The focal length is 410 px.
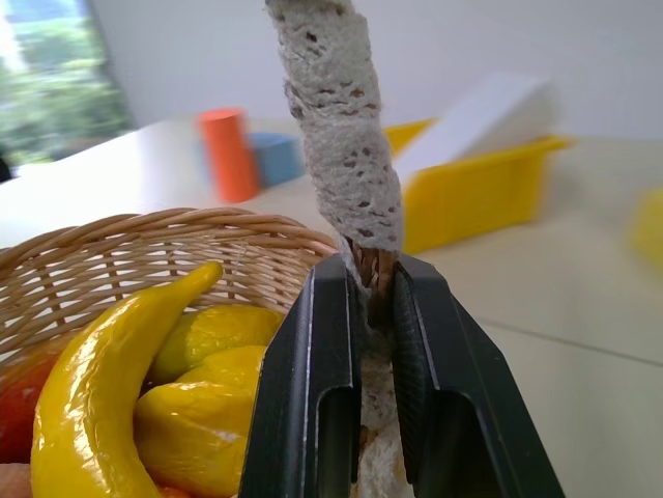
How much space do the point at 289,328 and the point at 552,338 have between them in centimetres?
23.4

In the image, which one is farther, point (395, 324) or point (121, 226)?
point (121, 226)

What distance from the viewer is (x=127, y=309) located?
18.4cm

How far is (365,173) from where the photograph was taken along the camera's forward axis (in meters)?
0.075

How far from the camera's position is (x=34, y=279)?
21.1 centimetres

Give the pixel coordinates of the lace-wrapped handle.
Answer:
[338,126]

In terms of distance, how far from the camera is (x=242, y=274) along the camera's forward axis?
0.775 ft

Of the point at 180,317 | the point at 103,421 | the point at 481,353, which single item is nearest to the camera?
the point at 481,353

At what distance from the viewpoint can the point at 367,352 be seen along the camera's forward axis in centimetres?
8.2

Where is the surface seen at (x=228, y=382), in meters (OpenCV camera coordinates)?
(-0.040, 0.055, 0.166)

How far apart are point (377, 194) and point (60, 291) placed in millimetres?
212

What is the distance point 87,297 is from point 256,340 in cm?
10.3

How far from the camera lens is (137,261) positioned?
231 mm

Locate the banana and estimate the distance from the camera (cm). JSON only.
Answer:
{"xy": [105, 383], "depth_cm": 15.4}

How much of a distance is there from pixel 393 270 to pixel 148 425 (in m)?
0.132

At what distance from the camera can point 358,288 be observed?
8.0 centimetres

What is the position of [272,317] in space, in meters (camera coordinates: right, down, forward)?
(-0.029, 0.038, 0.224)

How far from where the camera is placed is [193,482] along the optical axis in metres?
0.154

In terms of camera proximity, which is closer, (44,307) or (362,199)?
(362,199)
